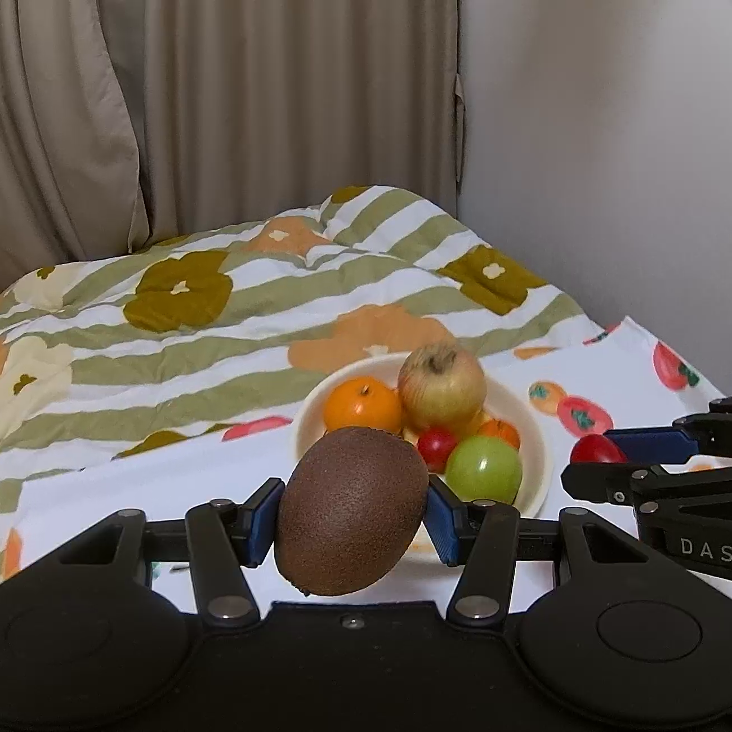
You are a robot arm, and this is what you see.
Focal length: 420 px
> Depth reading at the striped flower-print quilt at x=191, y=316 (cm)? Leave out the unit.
79.7
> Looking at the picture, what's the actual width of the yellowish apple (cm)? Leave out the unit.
7.0
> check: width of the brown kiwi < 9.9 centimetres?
Yes
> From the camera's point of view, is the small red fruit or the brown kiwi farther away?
small red fruit
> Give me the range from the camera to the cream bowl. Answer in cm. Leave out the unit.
31.2
